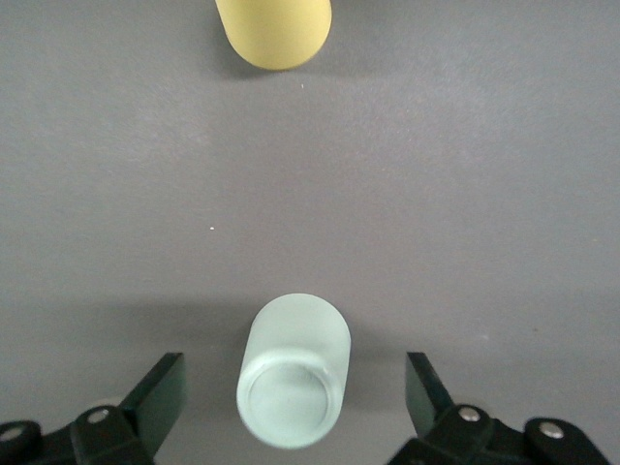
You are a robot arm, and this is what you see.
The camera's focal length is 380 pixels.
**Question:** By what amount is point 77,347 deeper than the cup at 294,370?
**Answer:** Just about 99 millimeters.

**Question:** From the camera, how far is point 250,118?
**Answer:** Depth: 268 millimeters.

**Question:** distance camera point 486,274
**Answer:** Around 271 millimeters.

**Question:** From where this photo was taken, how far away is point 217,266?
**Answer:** Its depth is about 275 millimeters.

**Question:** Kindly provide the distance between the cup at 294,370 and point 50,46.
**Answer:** 283 millimeters or so.

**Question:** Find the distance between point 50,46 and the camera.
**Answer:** Looks like 267 millimeters.

